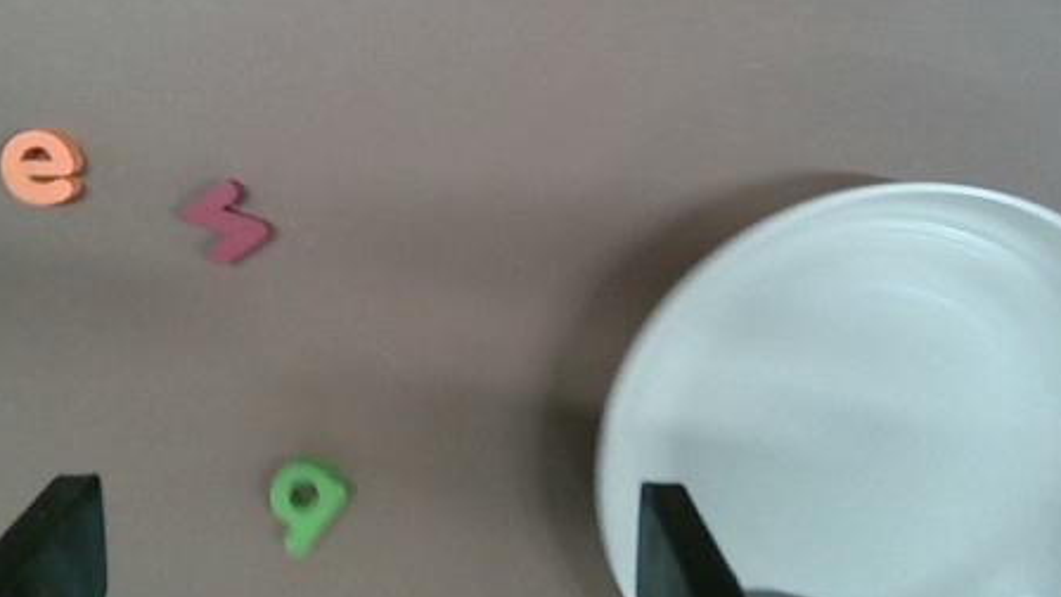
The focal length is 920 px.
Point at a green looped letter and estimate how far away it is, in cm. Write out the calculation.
Location: (304, 501)
Endpoints: (282, 525), (329, 465)
Apparent size = √((329 - 282)² + (525 - 465)²) = 76 px
Actual size ≈ 2.8 cm
Depth = focal length · actual size / apparent size = 920 · 2.8 / 76 = 33.9 cm
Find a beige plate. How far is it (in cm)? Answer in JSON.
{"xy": [908, 401], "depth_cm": 32.1}
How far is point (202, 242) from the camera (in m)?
0.32
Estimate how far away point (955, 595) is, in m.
0.33
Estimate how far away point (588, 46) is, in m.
0.31
